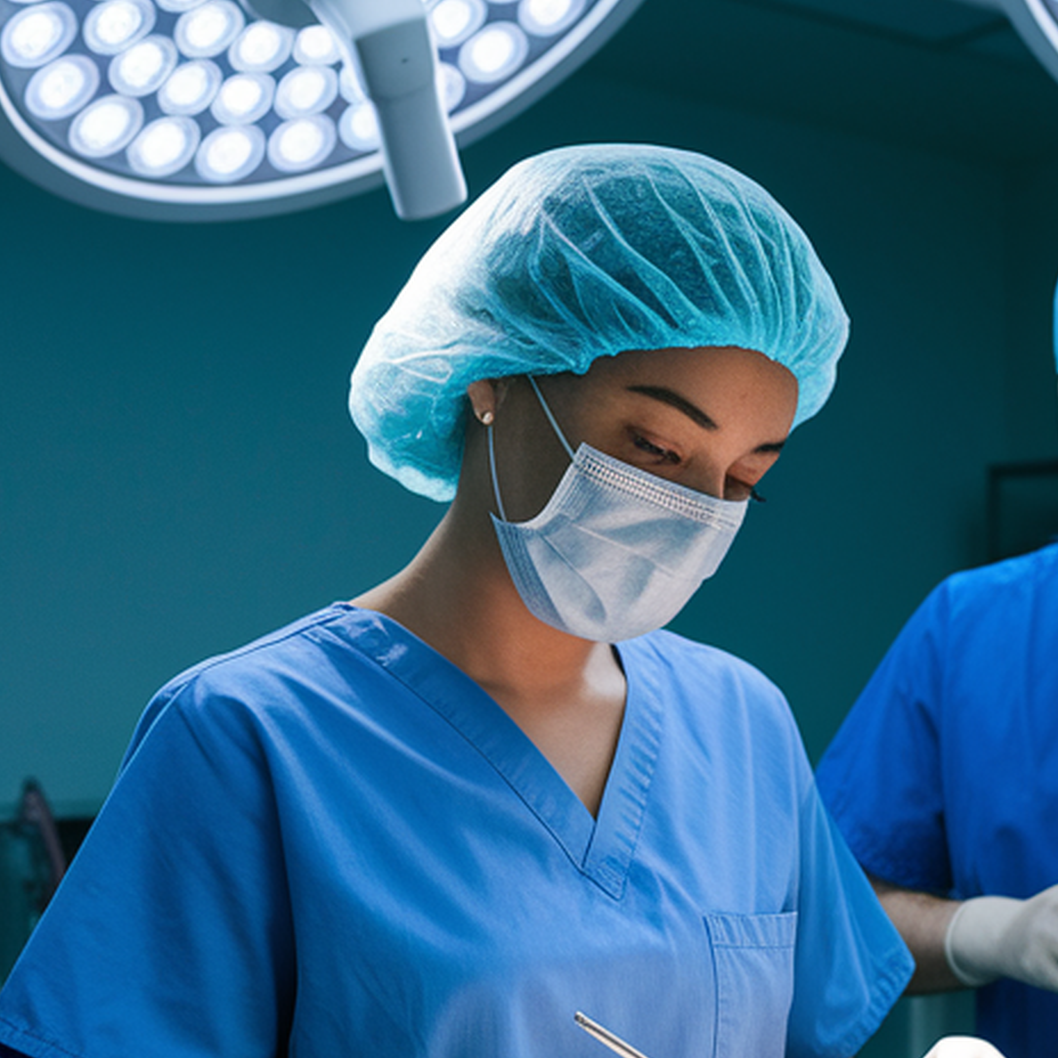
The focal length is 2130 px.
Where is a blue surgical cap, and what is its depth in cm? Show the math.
Location: (589, 293)
Edge pixels: (350, 375), (799, 233)
Size in pixels = √((799 − 350)² + (375 − 233)²) = 471 px
Real size ≈ 26.9 cm
Depth = focal length × real size ÷ size in pixels = 2130 × 26.9 ÷ 471 = 121.6 cm
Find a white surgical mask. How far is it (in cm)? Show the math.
Location: (609, 543)
Edge pixels: (491, 523), (721, 562)
Size in pixels = √((721 − 491)² + (562 − 523)²) = 233 px
Real size ≈ 13.4 cm
Depth = focal length × real size ÷ size in pixels = 2130 × 13.4 ÷ 233 = 122.5 cm
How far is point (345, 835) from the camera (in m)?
1.166
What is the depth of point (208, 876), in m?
1.131
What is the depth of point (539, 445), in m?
1.232
